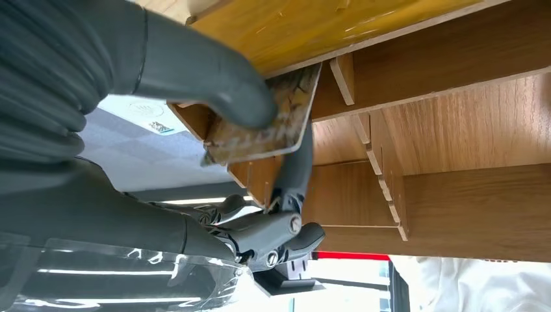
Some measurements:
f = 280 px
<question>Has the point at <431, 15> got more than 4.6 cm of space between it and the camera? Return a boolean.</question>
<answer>True</answer>
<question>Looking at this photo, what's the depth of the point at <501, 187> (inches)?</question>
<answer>Estimated at 7.6 in.</answer>
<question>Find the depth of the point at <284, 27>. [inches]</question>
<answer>Depth: 5.2 in.</answer>
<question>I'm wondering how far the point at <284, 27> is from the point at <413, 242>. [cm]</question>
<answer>That's roughly 17.8 cm.</answer>
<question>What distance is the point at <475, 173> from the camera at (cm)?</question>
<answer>Roughly 20.4 cm.</answer>
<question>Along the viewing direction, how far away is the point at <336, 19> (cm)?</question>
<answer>Estimated at 11.8 cm.</answer>
